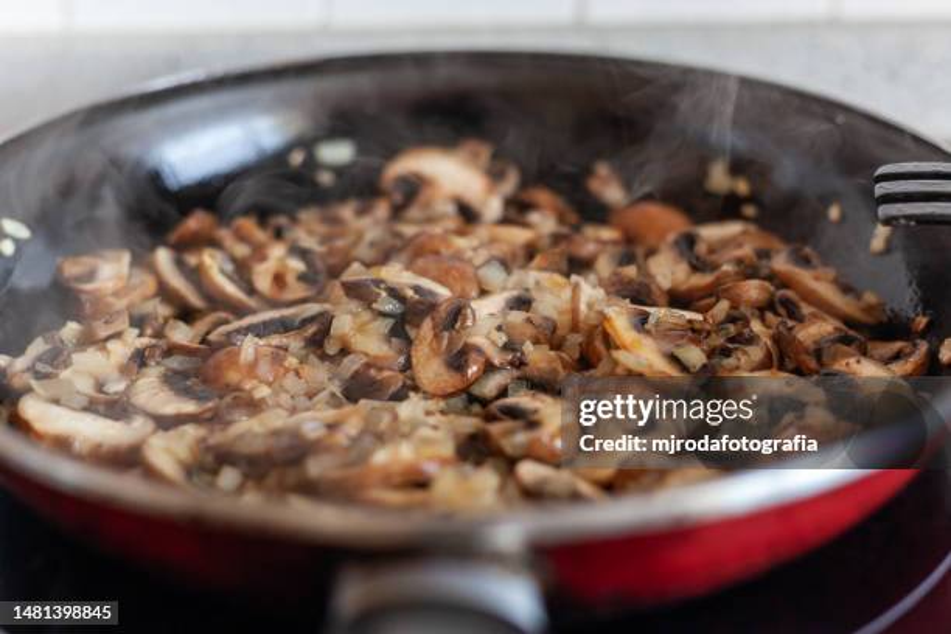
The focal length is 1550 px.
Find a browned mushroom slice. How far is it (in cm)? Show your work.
Location: (84, 429)
Endpoints: (17, 412), (142, 442)
Size in pixels = √((142 - 17)² + (442 - 412)²) = 129 px
Physical size ≈ 3.7 cm
Depth = focal length · physical size / size in pixels = 1550 · 3.7 / 129 = 44.5 cm
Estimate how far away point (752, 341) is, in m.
0.489
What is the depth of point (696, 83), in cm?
58.8
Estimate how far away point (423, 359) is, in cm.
47.8
